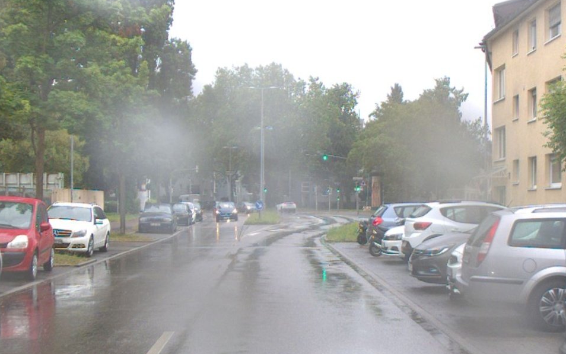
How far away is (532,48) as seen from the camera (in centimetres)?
3937

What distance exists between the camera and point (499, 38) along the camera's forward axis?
44.0 metres

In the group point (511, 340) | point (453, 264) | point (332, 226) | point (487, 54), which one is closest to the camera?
point (511, 340)

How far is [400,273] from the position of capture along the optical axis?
20703 mm

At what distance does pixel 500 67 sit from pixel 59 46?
85.3 feet

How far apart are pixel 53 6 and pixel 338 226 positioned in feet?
59.3

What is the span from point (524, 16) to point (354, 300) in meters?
27.9

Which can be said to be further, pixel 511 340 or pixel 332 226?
pixel 332 226

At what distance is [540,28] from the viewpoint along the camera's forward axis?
3757 cm

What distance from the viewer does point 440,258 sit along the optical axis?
1648cm

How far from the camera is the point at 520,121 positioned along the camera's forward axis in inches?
1598

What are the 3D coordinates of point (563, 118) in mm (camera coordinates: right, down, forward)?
(9203, -1825, 31353)

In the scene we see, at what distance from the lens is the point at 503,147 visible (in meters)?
44.5

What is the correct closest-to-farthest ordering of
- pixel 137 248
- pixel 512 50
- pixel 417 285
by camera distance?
pixel 417 285
pixel 137 248
pixel 512 50

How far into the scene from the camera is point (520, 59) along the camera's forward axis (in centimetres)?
4049

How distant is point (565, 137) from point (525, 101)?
8984 millimetres

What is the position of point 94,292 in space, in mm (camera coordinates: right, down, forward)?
(-5317, 3090, 26907)

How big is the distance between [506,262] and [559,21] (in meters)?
26.0

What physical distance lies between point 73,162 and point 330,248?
20261 mm

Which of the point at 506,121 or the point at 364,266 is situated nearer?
the point at 364,266

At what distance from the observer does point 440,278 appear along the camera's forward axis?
1654cm

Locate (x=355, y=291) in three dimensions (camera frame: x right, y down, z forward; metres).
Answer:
(1.27, 1.90, 16.61)

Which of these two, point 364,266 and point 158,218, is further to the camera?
point 158,218
